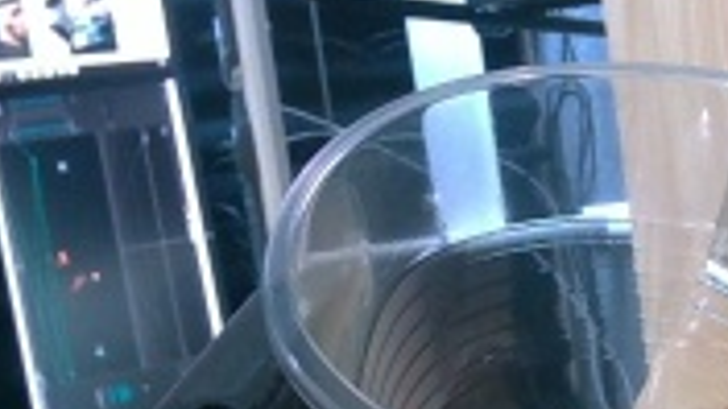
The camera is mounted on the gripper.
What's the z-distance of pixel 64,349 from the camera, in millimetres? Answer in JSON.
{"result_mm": 1787}
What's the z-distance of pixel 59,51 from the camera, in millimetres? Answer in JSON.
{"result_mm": 1791}
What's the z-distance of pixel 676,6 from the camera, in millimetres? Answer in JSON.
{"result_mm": 423}
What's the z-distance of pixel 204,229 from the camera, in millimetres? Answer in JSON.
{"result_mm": 1800}
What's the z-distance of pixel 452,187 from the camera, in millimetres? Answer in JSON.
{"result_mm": 117}
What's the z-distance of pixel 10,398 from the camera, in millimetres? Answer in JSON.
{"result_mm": 1851}
